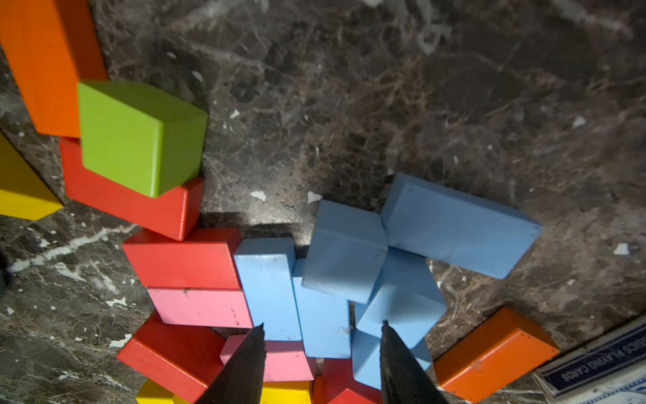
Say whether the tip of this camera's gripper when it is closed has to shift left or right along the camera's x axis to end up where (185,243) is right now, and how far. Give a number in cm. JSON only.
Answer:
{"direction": "left", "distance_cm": 7.0}

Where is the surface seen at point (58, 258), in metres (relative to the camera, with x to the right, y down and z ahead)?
(-0.177, 0.032, 0.153)

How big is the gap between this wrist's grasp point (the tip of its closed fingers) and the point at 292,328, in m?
0.045

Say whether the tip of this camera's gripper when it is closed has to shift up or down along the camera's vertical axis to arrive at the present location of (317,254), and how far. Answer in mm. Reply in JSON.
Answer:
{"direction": "up", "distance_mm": 33}

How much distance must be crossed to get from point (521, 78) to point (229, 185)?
132 mm

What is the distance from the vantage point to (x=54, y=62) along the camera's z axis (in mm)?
87

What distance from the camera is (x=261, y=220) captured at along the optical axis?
12.3cm

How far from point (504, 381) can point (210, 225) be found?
19.2cm

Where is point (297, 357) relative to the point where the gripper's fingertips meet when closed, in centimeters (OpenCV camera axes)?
(-1.5, 3.8, 4.8)

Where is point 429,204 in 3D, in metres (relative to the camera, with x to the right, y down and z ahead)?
(0.046, -0.001, 0.094)

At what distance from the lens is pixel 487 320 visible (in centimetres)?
13.4

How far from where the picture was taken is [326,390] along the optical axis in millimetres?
142

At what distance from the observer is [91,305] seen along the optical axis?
16.9 centimetres

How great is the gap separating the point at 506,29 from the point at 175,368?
0.224 metres

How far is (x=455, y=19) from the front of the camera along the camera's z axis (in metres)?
0.081

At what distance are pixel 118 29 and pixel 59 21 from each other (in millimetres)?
17

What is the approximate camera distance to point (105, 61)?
0.098 metres

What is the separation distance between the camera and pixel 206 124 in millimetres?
105

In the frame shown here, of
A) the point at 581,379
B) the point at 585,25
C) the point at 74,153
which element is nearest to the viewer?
the point at 585,25

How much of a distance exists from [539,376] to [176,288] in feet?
0.747

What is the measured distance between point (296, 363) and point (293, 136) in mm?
131

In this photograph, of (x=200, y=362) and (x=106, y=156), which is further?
(x=200, y=362)

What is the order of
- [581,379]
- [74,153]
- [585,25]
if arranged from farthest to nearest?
[581,379] > [74,153] > [585,25]

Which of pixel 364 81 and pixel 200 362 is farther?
pixel 200 362

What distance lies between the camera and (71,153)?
0.335 ft

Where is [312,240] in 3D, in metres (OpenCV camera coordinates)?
(-0.003, 0.012, 0.090)
